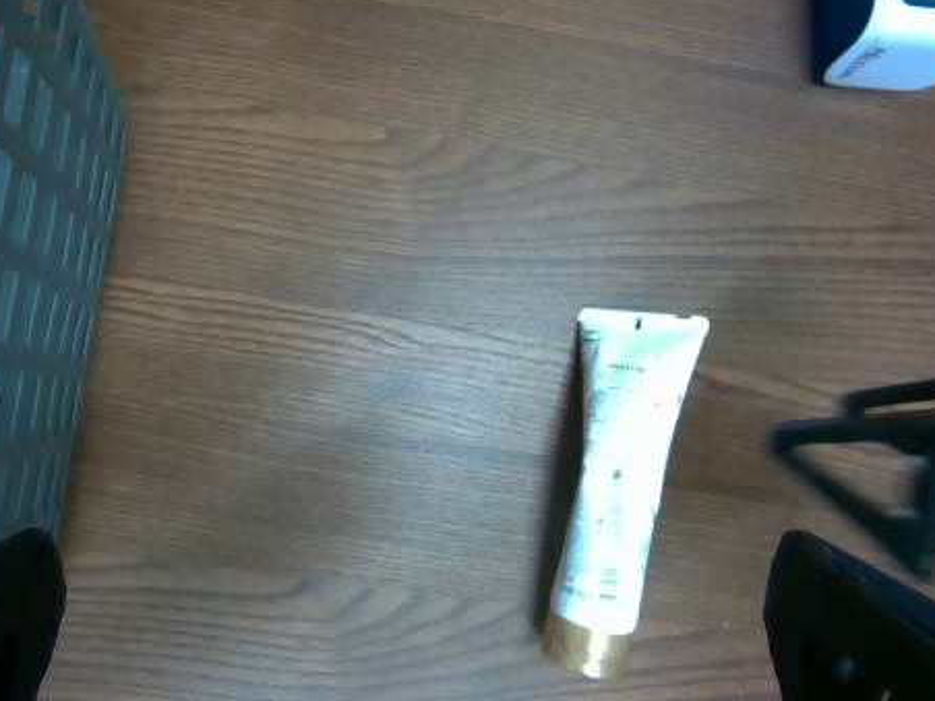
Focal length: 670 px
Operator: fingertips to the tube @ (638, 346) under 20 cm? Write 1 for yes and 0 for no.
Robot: 0
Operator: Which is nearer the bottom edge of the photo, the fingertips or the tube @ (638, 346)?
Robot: the fingertips
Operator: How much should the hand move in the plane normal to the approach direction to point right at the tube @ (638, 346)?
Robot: 13.9 cm to the right / 11.2 cm down
